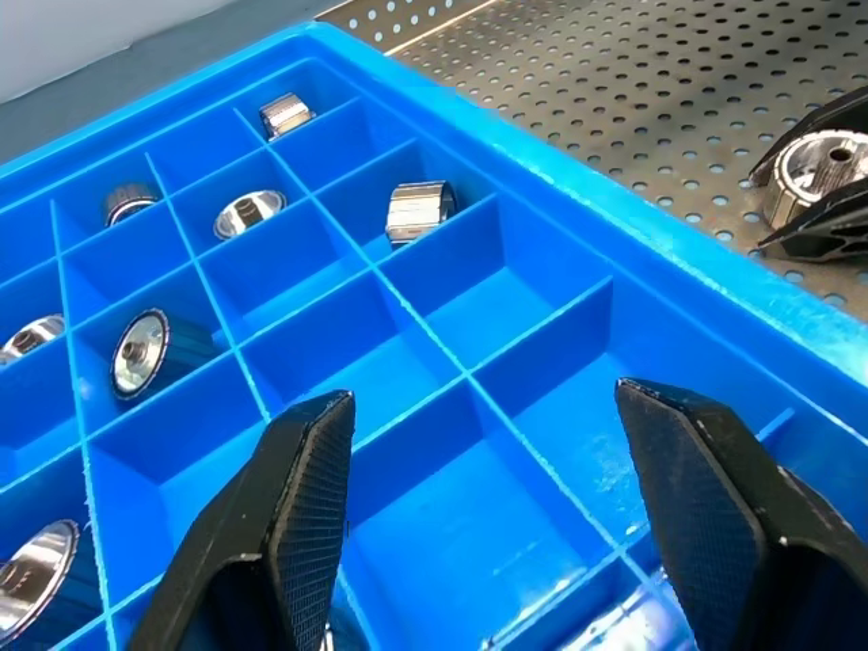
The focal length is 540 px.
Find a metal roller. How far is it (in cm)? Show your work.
Position in the image: (160, 346)
Edges: (111, 374), (197, 325)
Span in the image = √((197 − 111)² + (374 − 325)²) = 99 px
Real span ≈ 3.6 cm
Distance = focal length × real span / span in the image = 540 × 3.6 / 99 = 19.6 cm
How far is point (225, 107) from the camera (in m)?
0.277
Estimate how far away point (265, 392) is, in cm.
17.0
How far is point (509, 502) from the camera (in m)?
0.158
